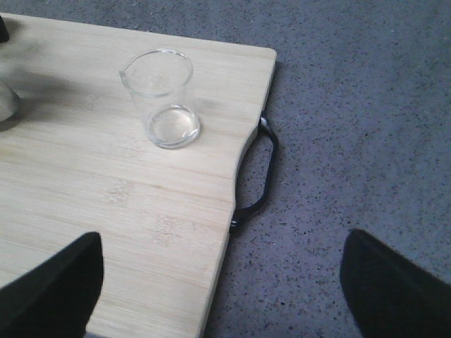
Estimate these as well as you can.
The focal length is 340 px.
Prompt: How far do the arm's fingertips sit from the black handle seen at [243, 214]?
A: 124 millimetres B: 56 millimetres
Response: A

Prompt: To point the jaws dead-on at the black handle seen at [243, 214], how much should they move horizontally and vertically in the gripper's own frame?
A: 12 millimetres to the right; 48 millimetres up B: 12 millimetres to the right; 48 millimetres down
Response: B

